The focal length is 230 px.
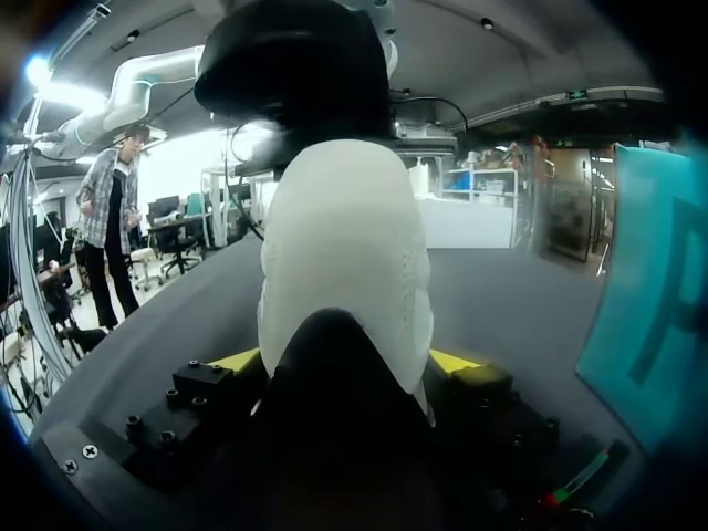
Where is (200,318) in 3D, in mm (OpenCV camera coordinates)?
(-140, 48, 191)

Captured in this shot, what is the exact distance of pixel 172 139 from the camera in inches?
121.59

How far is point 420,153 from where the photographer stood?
105 millimetres

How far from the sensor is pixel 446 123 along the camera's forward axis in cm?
415.6

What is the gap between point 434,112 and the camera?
13.281ft

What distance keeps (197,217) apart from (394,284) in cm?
240.6

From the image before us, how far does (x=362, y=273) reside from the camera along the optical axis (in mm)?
72

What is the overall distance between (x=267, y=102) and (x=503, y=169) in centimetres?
383.8

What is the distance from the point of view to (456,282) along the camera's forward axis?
27.2 cm

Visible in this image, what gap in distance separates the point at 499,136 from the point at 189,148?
6.010 metres

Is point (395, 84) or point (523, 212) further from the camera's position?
point (395, 84)

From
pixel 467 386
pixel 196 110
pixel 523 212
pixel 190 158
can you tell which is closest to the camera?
pixel 467 386

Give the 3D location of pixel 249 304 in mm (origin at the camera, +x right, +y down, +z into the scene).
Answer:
(-98, 37, 221)

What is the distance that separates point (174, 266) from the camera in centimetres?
292.9

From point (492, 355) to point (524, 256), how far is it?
1.293ft

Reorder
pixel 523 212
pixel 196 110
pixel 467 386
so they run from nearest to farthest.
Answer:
pixel 467 386 < pixel 523 212 < pixel 196 110

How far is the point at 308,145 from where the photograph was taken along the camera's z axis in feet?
0.365

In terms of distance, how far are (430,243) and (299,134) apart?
388 mm

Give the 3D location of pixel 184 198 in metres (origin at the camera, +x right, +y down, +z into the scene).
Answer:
(-3.429, -1.479, 3.927)

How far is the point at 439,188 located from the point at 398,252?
5160 mm

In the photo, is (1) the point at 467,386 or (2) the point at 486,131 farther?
(2) the point at 486,131

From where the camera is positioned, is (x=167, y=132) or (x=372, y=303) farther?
(x=167, y=132)

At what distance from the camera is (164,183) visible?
342.6cm
